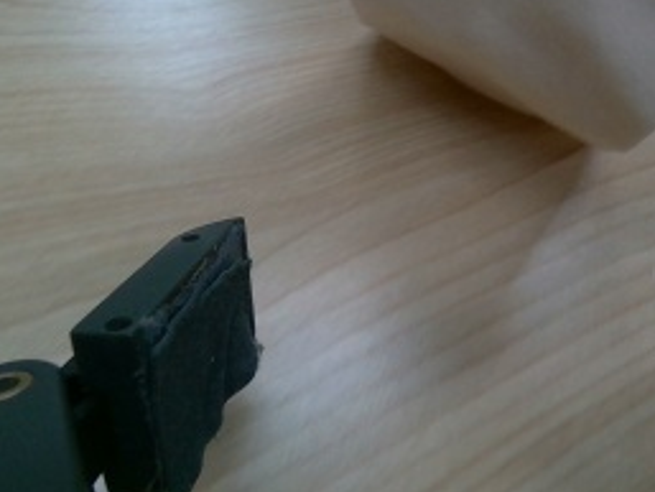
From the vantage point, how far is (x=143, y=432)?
0.224ft

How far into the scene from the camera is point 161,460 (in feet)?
0.228

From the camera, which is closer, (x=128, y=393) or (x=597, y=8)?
(x=128, y=393)

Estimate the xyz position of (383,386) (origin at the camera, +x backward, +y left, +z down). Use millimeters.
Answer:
(-118, -12, 30)

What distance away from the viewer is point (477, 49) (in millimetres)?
137

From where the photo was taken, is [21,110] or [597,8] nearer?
[597,8]

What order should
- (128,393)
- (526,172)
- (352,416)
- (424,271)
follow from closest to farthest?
(128,393) < (352,416) < (424,271) < (526,172)

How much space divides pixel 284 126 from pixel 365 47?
0.147 ft

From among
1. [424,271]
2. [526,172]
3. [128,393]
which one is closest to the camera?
[128,393]

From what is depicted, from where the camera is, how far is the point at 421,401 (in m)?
0.118

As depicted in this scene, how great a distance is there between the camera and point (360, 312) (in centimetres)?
12.7

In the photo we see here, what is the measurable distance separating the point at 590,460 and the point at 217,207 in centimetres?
10.3

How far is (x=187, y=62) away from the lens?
0.159 meters

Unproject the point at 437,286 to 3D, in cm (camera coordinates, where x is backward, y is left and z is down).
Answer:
(-13.3, -2.7, 1.0)

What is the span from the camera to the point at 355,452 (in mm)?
110

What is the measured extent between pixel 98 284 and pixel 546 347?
0.101 metres

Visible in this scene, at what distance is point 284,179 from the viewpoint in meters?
0.143

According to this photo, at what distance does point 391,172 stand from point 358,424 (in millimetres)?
68

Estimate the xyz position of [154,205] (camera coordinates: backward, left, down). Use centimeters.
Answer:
(-13.3, 3.9, -0.9)

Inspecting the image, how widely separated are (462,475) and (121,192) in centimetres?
9.7

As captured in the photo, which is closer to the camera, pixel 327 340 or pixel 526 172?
pixel 327 340

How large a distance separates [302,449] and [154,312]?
54 millimetres

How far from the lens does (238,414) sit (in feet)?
0.366
